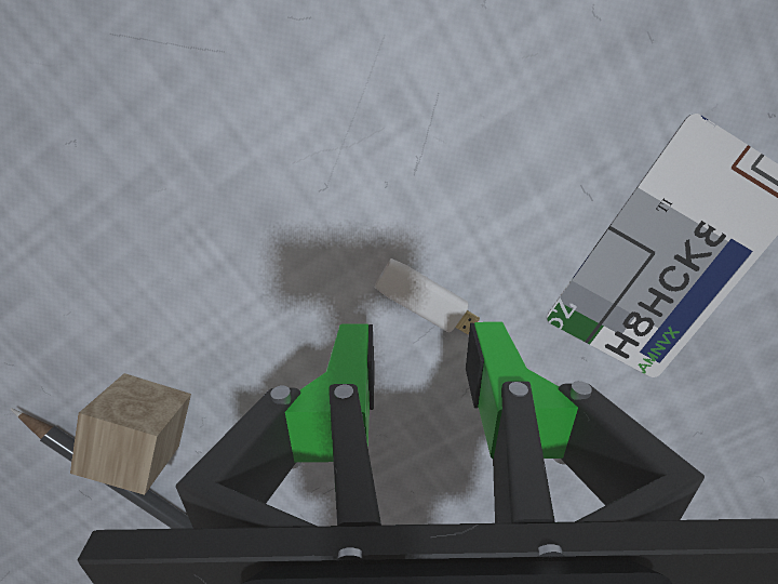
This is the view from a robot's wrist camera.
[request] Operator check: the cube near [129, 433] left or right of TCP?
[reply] left
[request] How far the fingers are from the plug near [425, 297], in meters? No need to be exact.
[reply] about 0.03 meters
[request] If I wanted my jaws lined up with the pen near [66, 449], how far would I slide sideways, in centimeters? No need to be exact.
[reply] 15 centimeters left
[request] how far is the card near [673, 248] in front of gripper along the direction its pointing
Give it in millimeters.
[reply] about 38 millimeters
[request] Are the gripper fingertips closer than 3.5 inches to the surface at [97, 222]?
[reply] no
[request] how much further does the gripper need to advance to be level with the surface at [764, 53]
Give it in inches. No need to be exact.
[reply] about 2 inches
